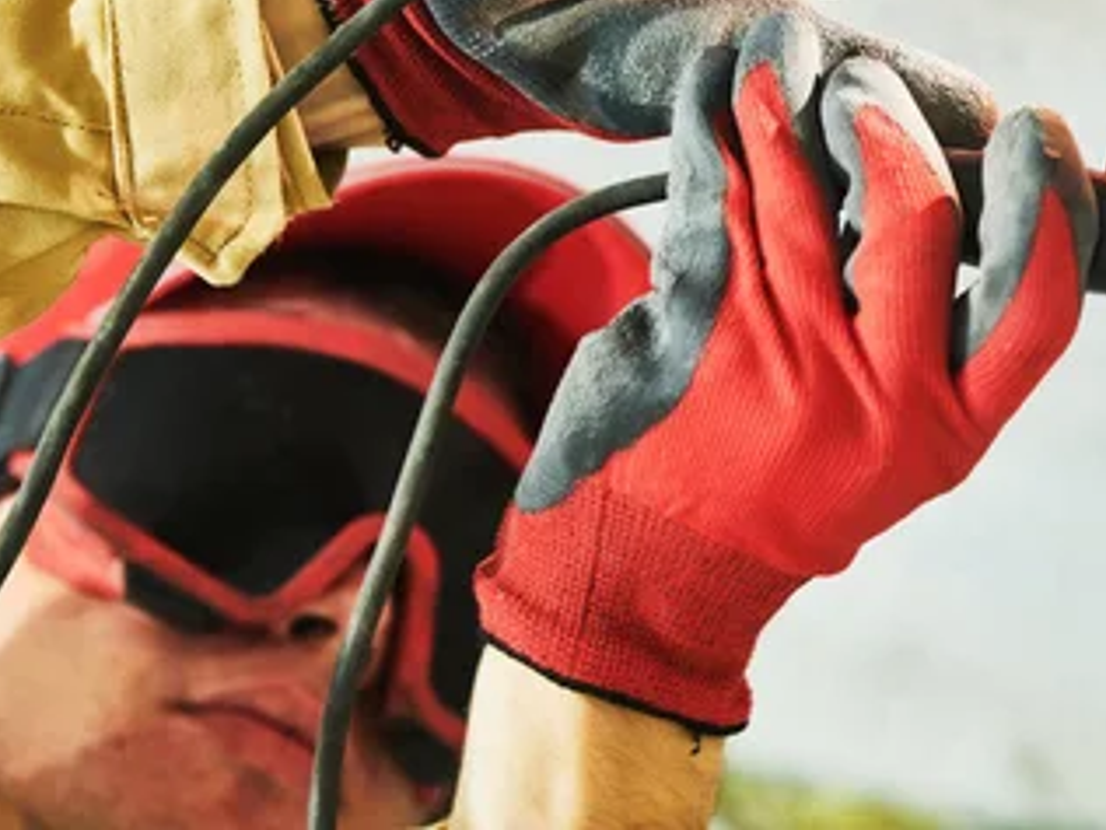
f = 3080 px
**which of the red knit cuff at pixel <631, 607> and the red and black helmet does the camera see from farther away**
The red and black helmet

**Please tell me how long the red knit cuff at pixel <631, 607> is. Round it.**
Approximately 7 cm

**depth of the jacket cuff at pixel <201, 92>
Round it.**
Approximately 89 cm

